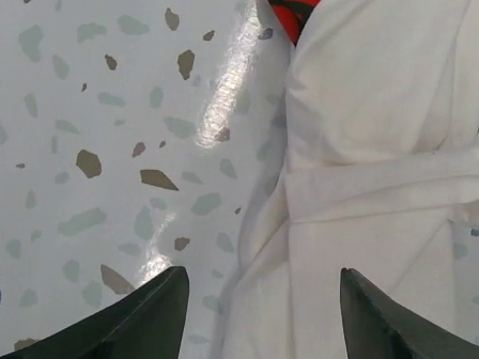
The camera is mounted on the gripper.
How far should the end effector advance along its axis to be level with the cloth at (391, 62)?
~14.8 cm
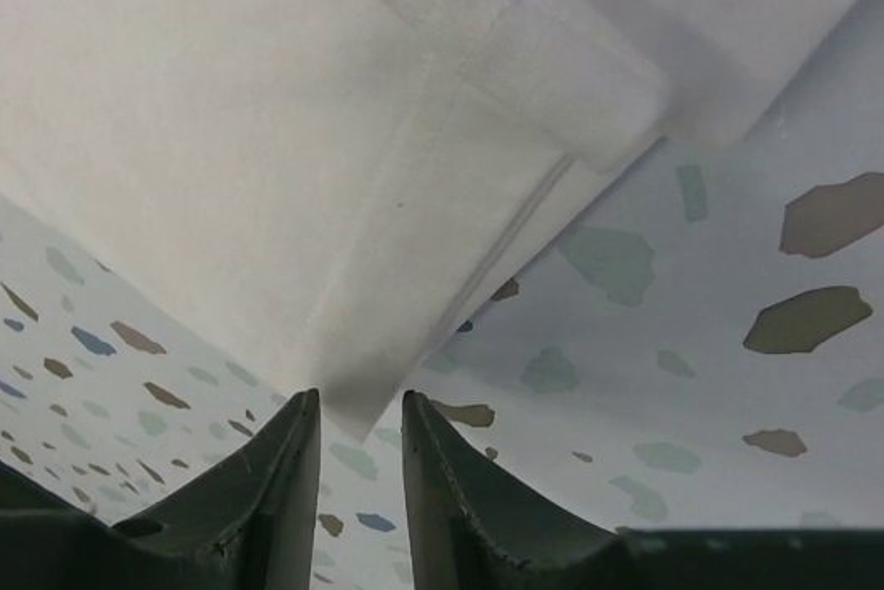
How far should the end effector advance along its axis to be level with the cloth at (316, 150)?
~2.7 cm
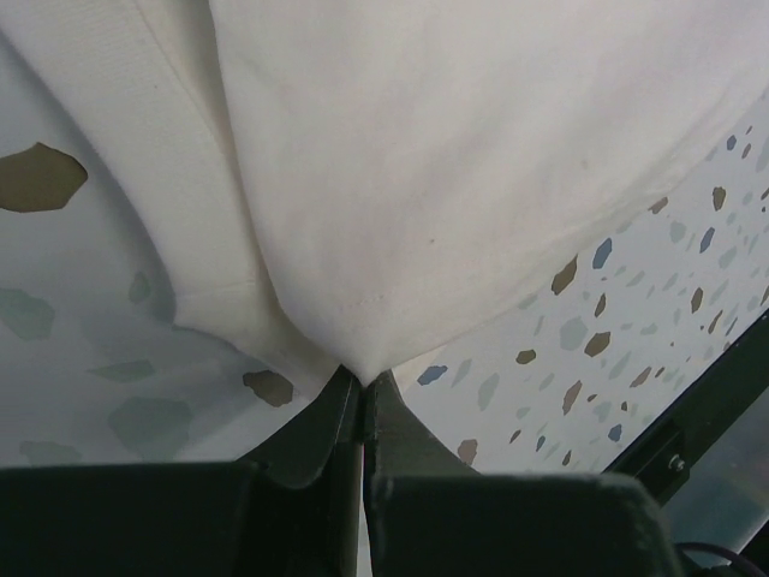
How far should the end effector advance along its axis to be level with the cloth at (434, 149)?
~5.1 cm
